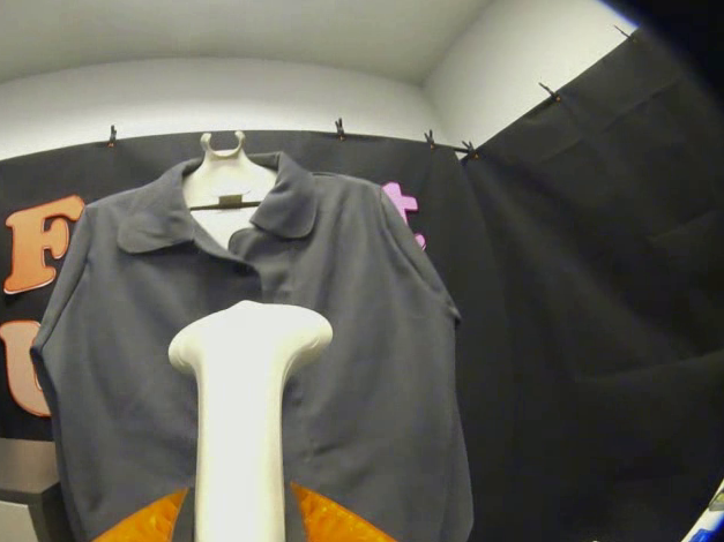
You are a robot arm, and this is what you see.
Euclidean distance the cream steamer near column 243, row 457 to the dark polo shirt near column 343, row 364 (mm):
267
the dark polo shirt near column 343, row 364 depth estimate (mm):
368
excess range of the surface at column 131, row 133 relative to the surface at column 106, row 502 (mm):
907
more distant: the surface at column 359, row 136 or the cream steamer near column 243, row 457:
surface at column 359, row 136
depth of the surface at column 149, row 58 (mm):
1703
